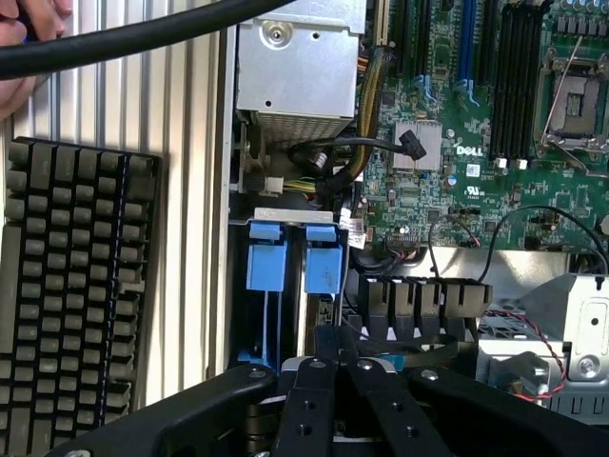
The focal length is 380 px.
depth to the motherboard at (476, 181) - 36.4 cm
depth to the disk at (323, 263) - 21.6 cm
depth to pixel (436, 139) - 34.3 cm
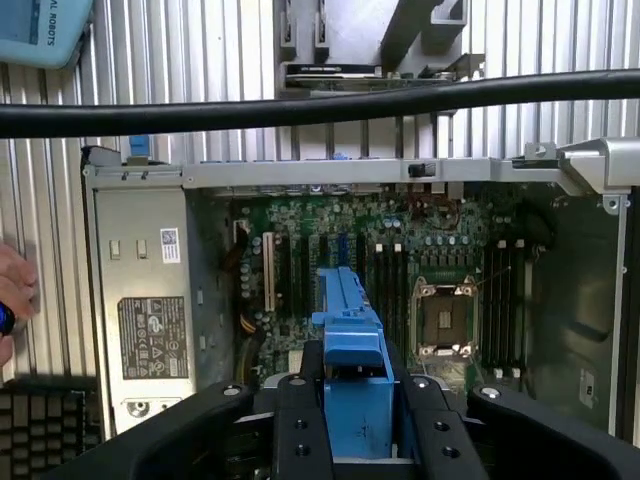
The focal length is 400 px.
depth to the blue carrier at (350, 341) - 11.9 cm
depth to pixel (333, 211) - 44.1 cm
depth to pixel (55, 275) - 46.4 cm
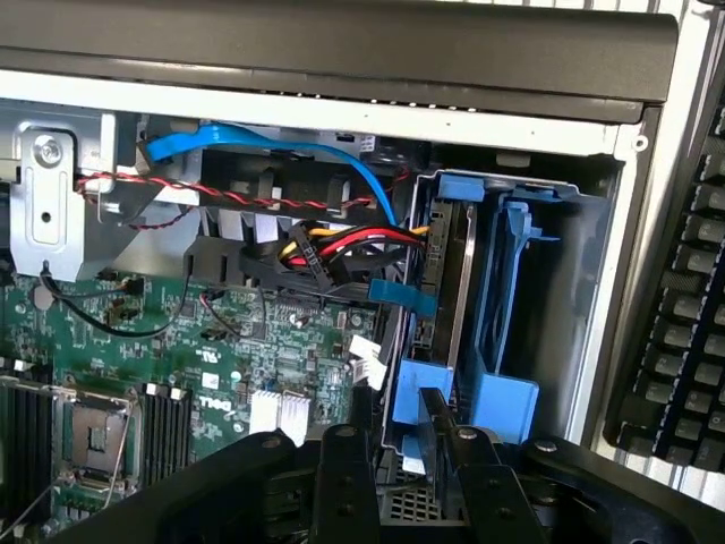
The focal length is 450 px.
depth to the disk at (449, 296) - 17.9 cm
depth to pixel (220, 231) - 25.1 cm
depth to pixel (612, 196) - 15.3 cm
